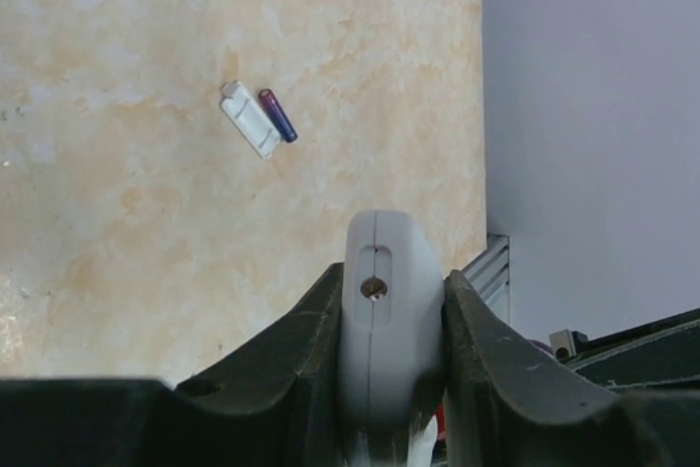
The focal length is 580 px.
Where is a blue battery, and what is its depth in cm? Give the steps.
Position in the image: (277, 113)
Edges: (261, 89), (293, 143)
Apparent size = √((293 - 261)² + (143 - 89)²) = 63 px
Physical size ≈ 4.6 cm
Depth = focal length × physical size / apparent size = 580 × 4.6 / 63 = 42.3 cm
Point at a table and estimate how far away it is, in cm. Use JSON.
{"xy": [23, 89], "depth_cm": 26.9}
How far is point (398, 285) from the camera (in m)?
0.11
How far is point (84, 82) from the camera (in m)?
0.29
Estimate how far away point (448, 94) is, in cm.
65.7
